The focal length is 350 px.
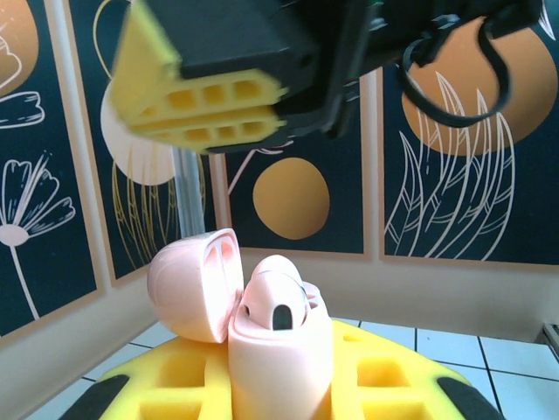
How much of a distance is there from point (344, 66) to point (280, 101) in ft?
0.10

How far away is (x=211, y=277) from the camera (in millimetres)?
69

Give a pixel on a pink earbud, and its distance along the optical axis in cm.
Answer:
[276,302], 6.3 cm

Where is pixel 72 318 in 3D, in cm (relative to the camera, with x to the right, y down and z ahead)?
(-34.3, 17.7, 57.2)

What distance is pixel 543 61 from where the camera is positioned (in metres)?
0.54

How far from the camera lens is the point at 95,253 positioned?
0.61 m

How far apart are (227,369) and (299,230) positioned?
0.70 metres

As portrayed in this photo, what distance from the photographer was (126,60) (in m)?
0.12

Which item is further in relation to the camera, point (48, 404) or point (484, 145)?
point (484, 145)

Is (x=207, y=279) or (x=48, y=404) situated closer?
(x=207, y=279)

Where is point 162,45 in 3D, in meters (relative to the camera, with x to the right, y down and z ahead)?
(-0.037, -0.053, 0.109)

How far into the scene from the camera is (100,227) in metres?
0.62

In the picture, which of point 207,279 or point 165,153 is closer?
point 207,279

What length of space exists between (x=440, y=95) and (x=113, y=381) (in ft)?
2.21

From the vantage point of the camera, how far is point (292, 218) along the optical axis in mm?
764

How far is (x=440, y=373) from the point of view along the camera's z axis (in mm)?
63

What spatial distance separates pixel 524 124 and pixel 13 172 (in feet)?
2.61

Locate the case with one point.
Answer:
(279, 350)

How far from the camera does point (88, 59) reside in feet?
1.95
